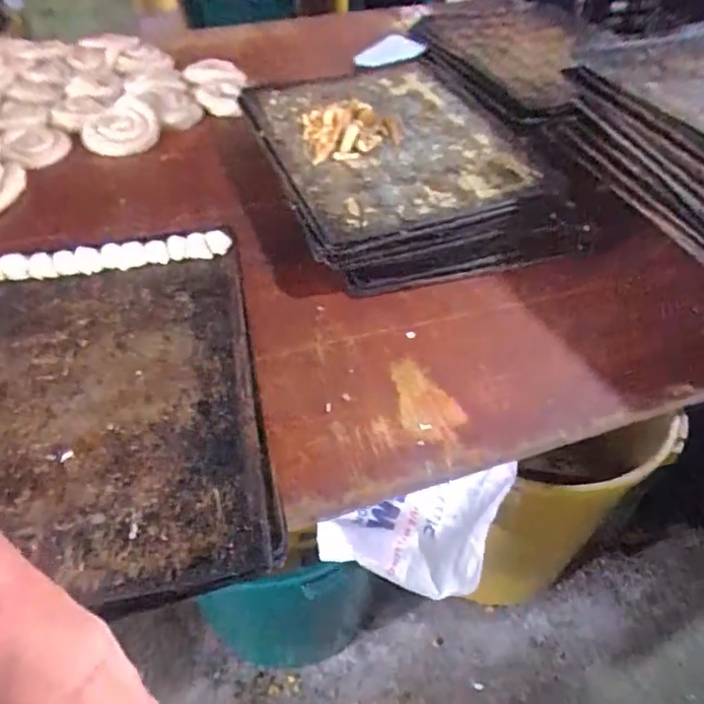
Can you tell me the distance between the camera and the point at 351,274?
0.69m

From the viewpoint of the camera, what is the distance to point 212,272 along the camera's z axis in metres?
0.67

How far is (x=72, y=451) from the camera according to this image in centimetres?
50.9

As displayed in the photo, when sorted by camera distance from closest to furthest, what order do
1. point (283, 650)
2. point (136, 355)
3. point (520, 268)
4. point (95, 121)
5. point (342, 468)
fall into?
point (342, 468) < point (136, 355) < point (520, 268) < point (95, 121) < point (283, 650)

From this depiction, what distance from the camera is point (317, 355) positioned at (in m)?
0.63

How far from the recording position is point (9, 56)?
3.656ft

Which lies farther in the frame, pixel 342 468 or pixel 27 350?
pixel 27 350

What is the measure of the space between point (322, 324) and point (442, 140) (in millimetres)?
349

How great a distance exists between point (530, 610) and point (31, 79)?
1.41 m

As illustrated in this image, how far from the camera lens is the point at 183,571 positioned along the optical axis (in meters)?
0.43

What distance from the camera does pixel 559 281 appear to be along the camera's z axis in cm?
70.4

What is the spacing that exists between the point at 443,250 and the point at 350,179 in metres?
0.17

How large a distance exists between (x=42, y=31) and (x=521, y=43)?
1.51 m

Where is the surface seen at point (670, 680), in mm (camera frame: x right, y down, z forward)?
(618, 637, 1118)

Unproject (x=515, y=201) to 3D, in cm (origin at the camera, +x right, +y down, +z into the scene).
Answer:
(20.4, -18.8, 71.8)

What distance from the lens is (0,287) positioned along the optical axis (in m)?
0.65

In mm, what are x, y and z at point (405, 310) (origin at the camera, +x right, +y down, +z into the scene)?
(61, -47, 662)

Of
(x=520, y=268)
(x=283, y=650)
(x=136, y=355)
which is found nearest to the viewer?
(x=136, y=355)

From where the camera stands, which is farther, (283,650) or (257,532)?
(283,650)

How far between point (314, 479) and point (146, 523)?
145 mm

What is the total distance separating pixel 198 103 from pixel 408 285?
0.58 metres

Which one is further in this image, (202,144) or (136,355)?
(202,144)

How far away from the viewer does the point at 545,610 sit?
120.0 centimetres
